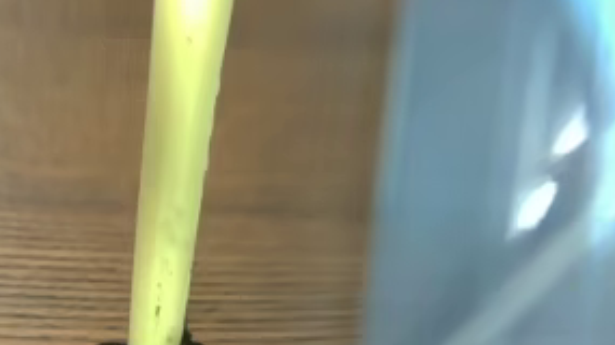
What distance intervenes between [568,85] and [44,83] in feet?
0.54

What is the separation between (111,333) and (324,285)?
6.6 cm

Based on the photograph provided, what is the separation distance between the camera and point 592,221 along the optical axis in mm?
252

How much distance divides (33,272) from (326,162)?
0.09 meters

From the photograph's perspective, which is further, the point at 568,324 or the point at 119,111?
the point at 568,324

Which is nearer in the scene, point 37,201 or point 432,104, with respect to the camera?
point 37,201

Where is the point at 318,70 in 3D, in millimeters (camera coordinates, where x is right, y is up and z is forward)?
(2, 31, 212)

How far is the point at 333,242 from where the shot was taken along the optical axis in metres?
0.22

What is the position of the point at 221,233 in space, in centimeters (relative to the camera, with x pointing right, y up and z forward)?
(-2.6, -1.8, 20.8)

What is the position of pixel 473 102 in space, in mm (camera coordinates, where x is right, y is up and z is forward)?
(50, 22, 231)

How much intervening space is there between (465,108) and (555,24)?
4.0 cm

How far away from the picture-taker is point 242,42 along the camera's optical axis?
20.3 cm

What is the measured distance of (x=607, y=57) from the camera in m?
0.24

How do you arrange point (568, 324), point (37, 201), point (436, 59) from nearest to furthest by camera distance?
point (37, 201) < point (436, 59) < point (568, 324)

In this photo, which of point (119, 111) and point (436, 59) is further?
point (436, 59)

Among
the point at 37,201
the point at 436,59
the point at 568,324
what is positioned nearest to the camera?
the point at 37,201

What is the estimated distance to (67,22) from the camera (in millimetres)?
184

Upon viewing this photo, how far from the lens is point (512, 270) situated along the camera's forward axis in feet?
0.80

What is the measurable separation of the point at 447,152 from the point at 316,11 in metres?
0.06

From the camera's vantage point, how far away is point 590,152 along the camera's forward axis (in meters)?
0.25

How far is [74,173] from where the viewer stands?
19.0 centimetres

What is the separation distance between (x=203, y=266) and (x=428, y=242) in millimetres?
71

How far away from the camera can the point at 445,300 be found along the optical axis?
0.778ft
